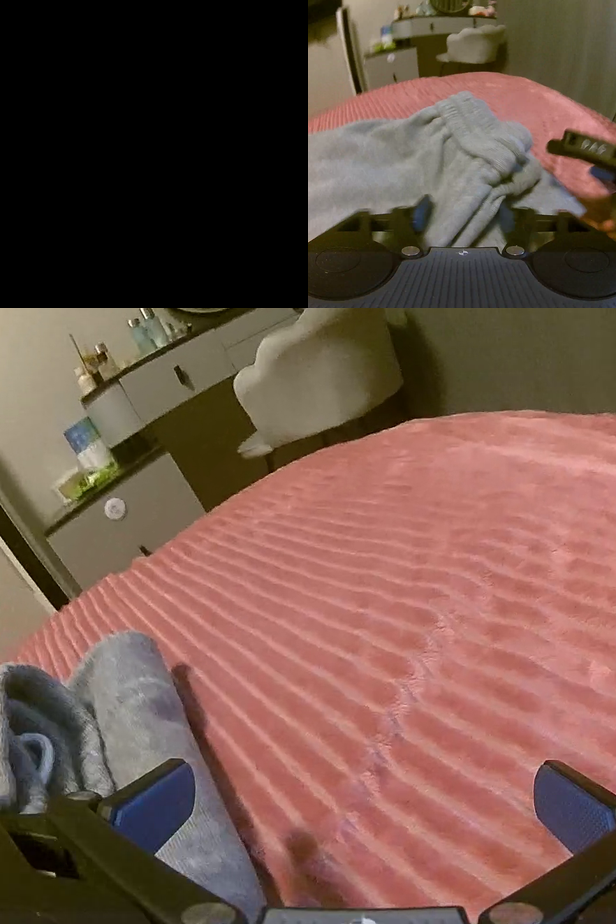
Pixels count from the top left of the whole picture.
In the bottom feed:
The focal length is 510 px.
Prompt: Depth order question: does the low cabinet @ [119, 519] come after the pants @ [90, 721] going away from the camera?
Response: Yes.

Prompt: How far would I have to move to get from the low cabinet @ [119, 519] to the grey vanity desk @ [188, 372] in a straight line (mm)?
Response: The 3D distance between the low cabinet @ [119, 519] and the grey vanity desk @ [188, 372] comes to 434 millimetres.

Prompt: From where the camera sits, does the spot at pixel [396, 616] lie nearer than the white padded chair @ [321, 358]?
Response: Yes.

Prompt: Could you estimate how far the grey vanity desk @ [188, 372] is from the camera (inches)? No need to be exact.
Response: From where the picture was taken, the grey vanity desk @ [188, 372] is about 50 inches away.

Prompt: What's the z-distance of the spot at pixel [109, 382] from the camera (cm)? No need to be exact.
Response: The estimated depth of the spot at pixel [109, 382] from the camera is 125 centimetres.

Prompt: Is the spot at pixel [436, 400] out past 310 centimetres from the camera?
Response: No.

